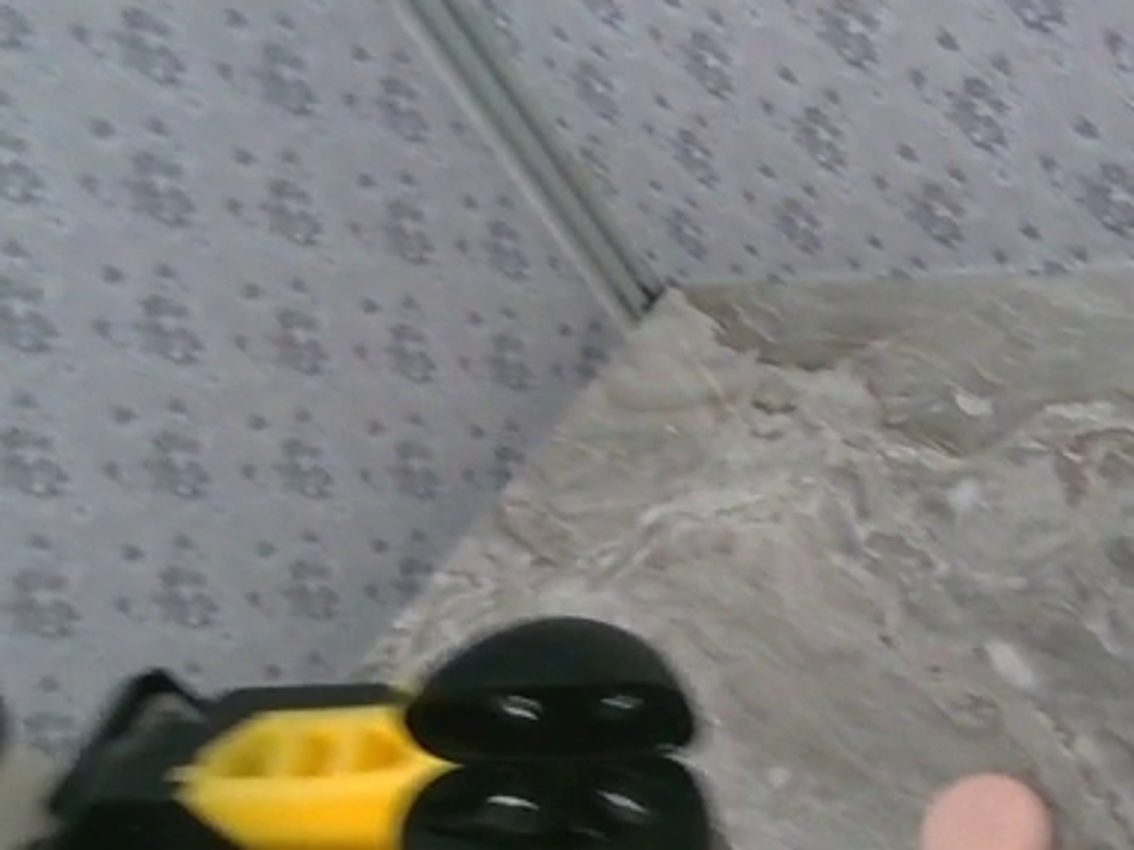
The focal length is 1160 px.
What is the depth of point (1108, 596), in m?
0.49
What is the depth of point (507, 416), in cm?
91.7
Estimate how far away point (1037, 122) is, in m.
0.62
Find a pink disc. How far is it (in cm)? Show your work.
Pixel: (984, 824)
Edge pixels: (922, 838), (1049, 838)
Span in pixels = 1049 − 922 = 127 px
True span ≈ 4.7 cm
Distance = focal length × true span ÷ span in pixels = 1160 × 4.7 ÷ 127 = 42.9 cm
